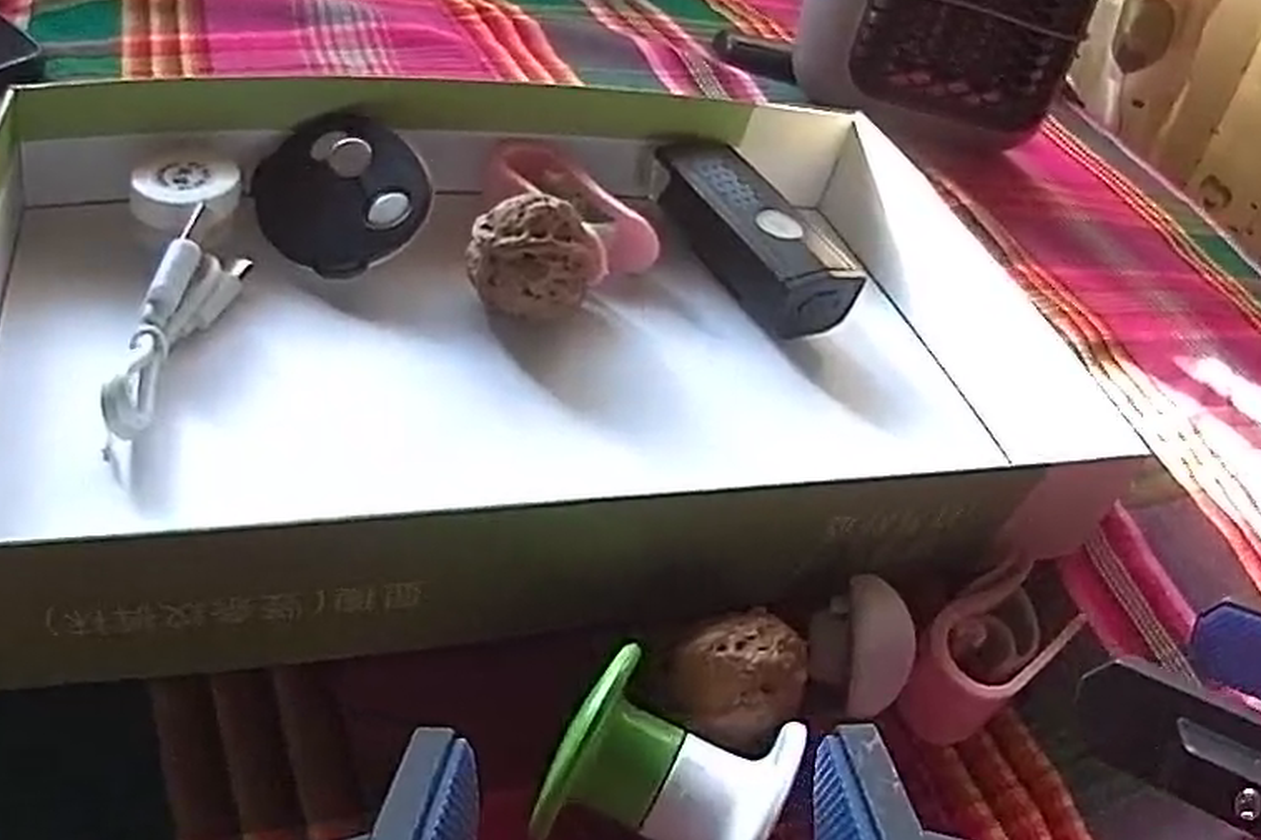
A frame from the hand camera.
Looking at the black remote at (787,275), how wide is it? Reply in plain English. In reality, the black remote at (787,275) is 2.7 cm wide.
Measure the straight-line distance from the black remote at (787,275) to the pink clip at (639,252). Reply in plain English. From the black remote at (787,275) to the pink clip at (639,252) it is 3.8 cm.
